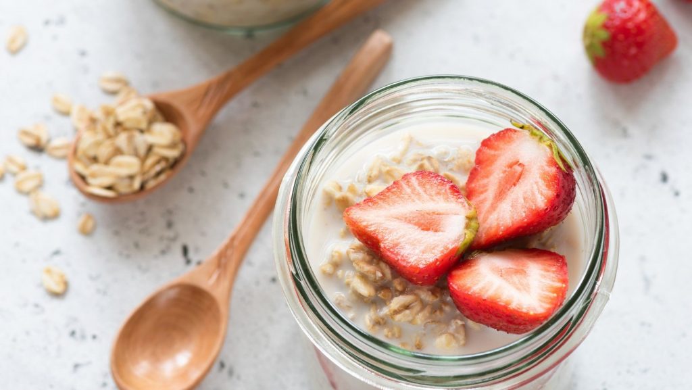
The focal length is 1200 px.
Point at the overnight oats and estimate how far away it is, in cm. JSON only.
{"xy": [408, 219], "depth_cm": 31.9}
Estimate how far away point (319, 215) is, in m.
0.34
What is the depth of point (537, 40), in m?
0.44
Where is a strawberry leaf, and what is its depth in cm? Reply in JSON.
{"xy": [596, 34], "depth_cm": 42.7}
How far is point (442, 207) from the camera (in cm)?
31.5
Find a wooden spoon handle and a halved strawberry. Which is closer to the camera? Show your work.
Wooden spoon handle: at (320, 115), depth ~ 42.2 cm
Halved strawberry: at (415, 225), depth ~ 31.8 cm
Depths: 31.8 < 42.2
Closer: halved strawberry
